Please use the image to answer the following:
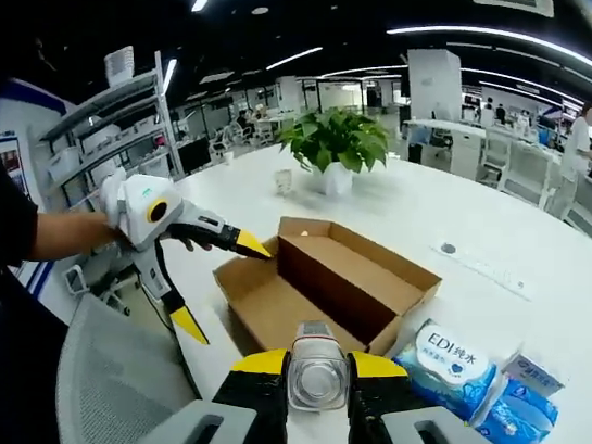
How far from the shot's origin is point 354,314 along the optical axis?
33.2cm

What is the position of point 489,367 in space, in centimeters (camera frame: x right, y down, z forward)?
(24.3, 18.0, 16.8)

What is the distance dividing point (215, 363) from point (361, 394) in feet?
1.169

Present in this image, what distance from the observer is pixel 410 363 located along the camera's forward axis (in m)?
0.220

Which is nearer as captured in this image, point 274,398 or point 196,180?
point 274,398

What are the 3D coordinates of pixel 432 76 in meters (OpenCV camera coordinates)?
(2.914, -3.413, 3.729)

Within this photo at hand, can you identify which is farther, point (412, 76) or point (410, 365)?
point (412, 76)

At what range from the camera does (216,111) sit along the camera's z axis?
6.025 metres

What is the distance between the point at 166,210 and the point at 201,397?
0.297m

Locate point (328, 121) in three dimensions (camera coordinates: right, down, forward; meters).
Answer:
(0.091, -0.307, 0.642)

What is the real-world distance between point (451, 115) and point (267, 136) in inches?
181.12

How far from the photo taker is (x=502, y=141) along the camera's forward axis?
6.222 feet

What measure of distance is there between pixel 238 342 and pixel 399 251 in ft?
1.312

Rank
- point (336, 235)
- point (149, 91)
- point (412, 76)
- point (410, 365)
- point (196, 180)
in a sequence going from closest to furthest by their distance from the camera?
point (410, 365) → point (336, 235) → point (196, 180) → point (149, 91) → point (412, 76)

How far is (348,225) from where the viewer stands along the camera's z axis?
24.69 inches

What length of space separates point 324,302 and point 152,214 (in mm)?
320

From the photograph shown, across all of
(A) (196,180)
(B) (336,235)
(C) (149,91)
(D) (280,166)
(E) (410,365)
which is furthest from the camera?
(C) (149,91)

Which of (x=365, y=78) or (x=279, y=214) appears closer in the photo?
(x=279, y=214)

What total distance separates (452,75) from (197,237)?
19.141 feet

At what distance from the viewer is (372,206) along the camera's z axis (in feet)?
2.301

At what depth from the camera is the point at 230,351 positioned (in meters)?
0.340

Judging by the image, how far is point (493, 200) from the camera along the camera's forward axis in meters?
0.639

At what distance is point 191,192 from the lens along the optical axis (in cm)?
117.6
